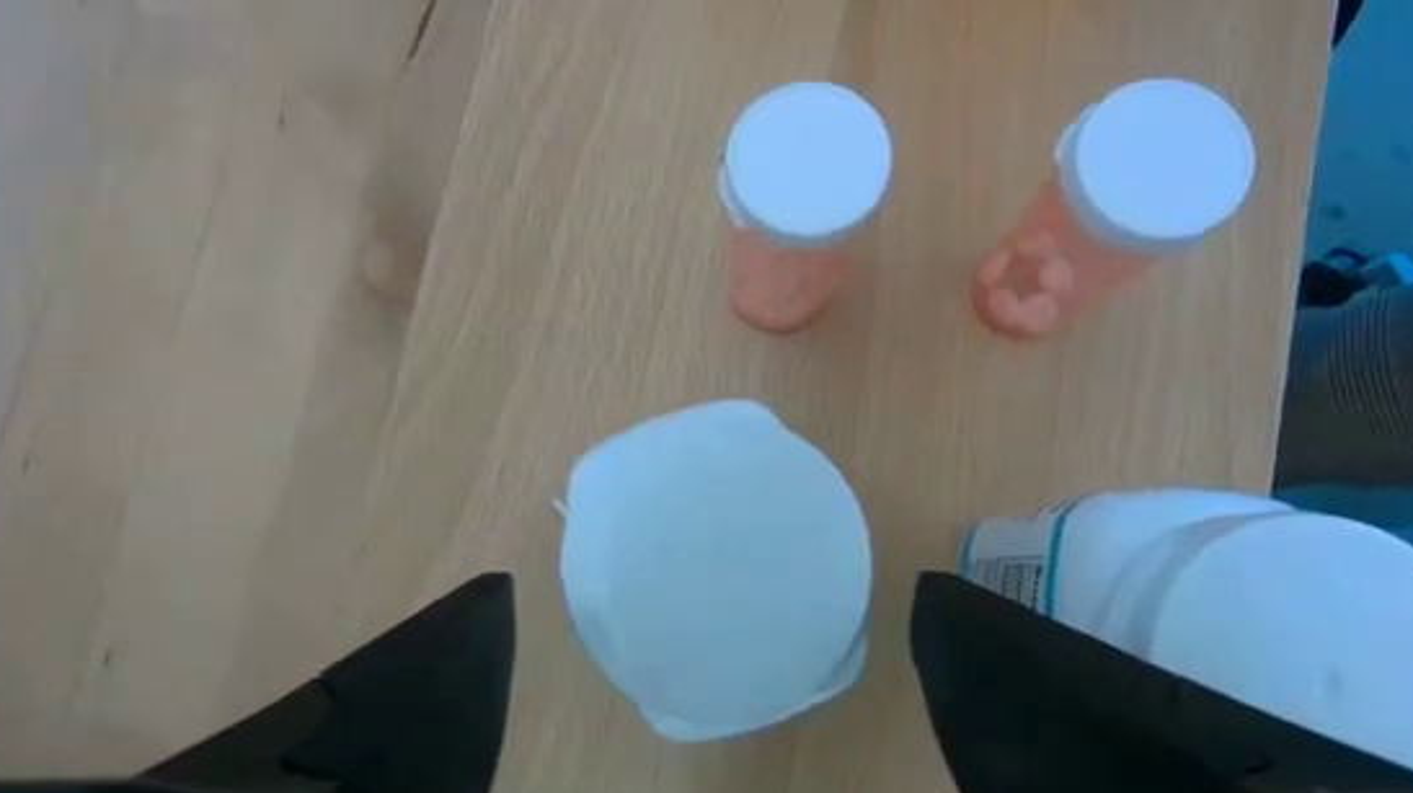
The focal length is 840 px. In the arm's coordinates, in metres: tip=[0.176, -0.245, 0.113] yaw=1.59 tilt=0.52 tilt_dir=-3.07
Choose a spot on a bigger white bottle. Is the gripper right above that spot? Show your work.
Bigger white bottle: pixel (1246, 621)
Where the gripper would land: (685, 618)
Offset right in the picture ≈ 0.061 m
Offset up in the picture ≈ 0.000 m
Picture right, in the arm's axes = (cos(yaw), sin(yaw)) = (cos(1.59), sin(1.59)) = (-0.019, 1.000)
Picture up, in the arm's axes = (-sin(yaw), cos(yaw)) = (-1.000, -0.019)
Move = offset right × picture right + offset up × picture up = 0.061 × (-0.019, 1.000) + 0.000 × (-1.000, -0.019) = (-0.001, 0.061) m
Goal = tip + move = (0.176, -0.245) + (-0.001, 0.061) = (0.175, -0.184) m
Length of the move = √((-0.001)² + 0.061²) = 0.061 m
Lined up (within 0.02 m)? 0.061 ≥ 0.02, so no
